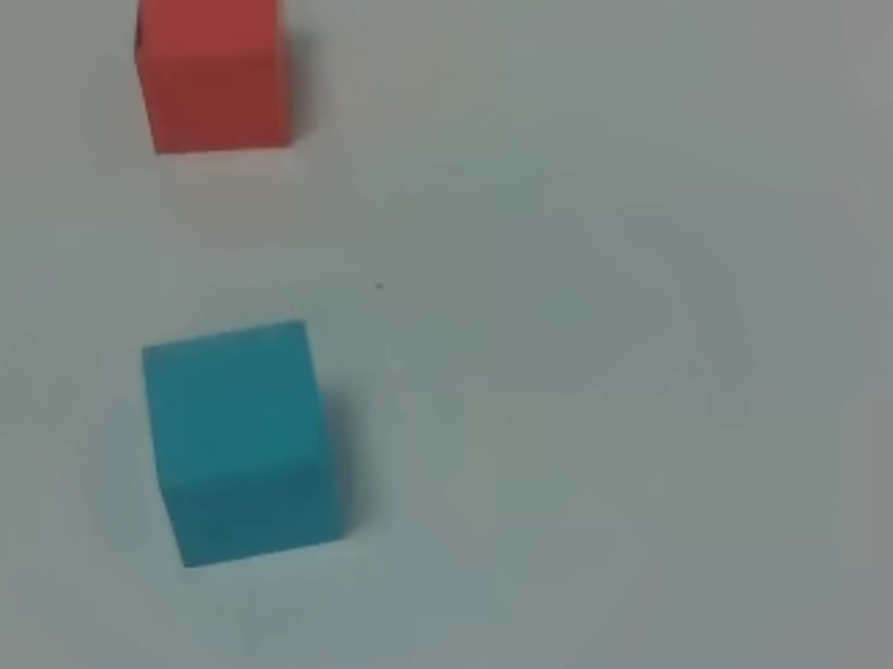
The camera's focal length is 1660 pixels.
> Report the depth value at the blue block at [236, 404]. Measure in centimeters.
37.9 centimeters
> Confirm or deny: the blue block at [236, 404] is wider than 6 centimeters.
no
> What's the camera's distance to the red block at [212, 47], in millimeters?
457 millimeters
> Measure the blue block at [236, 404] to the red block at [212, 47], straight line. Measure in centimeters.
12.3 centimeters
